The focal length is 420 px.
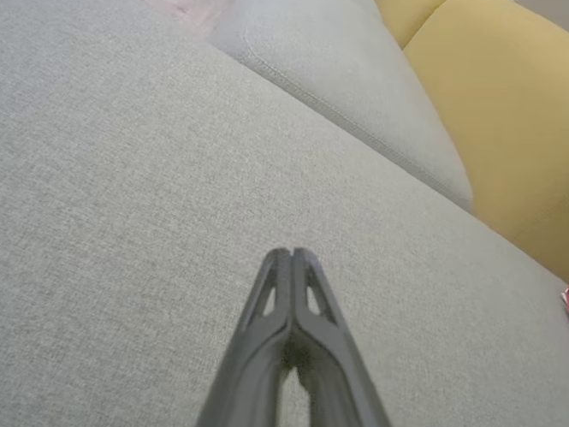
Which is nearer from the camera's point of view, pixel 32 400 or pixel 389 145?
pixel 32 400

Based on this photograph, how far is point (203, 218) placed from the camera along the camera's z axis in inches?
10.23

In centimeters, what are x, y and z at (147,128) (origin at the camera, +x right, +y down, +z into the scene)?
(-9.3, -5.8, 28.8)

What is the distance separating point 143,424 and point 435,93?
4.177ft

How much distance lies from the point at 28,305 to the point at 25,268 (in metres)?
0.02

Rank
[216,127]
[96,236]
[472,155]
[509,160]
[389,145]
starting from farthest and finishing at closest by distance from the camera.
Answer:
[472,155] → [509,160] → [389,145] → [216,127] → [96,236]

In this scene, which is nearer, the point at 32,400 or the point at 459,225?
the point at 32,400

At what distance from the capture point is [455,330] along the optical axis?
334 millimetres

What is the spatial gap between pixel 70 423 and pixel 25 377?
25 mm

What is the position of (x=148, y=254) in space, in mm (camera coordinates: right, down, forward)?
(-72, 22, 223)

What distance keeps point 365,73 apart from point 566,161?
0.40m

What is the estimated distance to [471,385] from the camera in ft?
1.00

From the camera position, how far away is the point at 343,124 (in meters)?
0.70

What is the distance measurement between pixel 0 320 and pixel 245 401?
0.15 metres

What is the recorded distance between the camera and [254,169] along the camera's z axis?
0.32m

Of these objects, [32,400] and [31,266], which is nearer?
[32,400]

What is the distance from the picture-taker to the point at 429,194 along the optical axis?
1.752 feet

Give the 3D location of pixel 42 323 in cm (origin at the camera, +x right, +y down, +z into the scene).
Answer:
(-10.3, 4.7, 17.6)

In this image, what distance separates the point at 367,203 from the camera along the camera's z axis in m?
0.39

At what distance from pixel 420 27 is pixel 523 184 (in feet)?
3.67

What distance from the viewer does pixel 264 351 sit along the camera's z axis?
7.3cm

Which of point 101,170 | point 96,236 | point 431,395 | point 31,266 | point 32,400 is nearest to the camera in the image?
point 32,400

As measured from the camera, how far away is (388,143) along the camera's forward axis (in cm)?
72.9
